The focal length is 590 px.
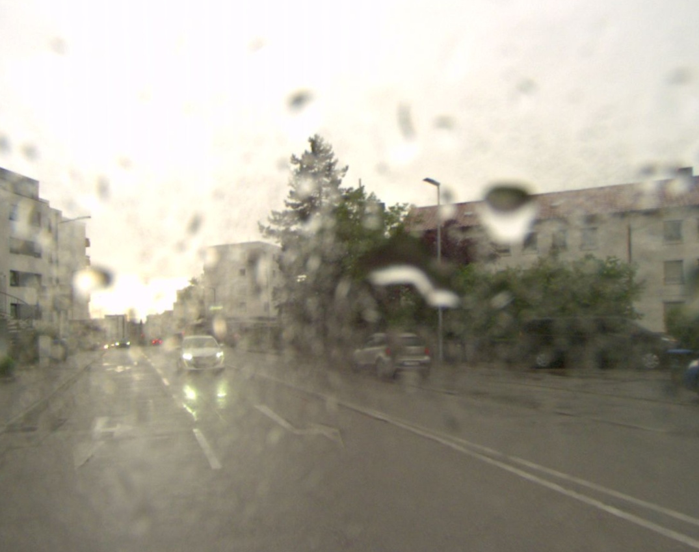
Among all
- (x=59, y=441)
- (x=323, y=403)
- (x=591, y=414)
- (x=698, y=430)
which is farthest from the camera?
(x=323, y=403)

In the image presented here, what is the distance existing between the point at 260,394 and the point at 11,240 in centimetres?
4294

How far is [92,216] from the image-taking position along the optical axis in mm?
33798

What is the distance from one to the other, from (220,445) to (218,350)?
1432 cm

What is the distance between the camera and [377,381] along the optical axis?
18542mm

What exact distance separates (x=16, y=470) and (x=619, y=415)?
412 inches

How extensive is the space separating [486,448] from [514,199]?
43.3 meters

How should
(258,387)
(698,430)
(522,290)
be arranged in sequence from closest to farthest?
(698,430) → (258,387) → (522,290)

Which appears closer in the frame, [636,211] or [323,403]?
[323,403]

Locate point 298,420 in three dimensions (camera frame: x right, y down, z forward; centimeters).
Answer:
(-99, 268, 1069)

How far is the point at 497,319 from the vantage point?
26522 millimetres

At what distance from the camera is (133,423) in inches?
428

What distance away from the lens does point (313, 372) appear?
22670mm

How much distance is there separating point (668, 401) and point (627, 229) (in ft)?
102

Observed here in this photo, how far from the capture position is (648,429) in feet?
32.9

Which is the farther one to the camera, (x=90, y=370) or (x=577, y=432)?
(x=90, y=370)

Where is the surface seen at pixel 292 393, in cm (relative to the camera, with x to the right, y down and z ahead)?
(-152, 304, 1481)

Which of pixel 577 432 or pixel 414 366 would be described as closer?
pixel 577 432

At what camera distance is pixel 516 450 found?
7980mm

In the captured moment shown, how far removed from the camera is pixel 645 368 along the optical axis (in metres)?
21.6

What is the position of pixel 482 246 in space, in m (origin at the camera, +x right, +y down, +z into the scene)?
(9.56, -2.02, 45.70)

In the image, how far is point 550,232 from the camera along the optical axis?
43982 mm

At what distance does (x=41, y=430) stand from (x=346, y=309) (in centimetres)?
2887
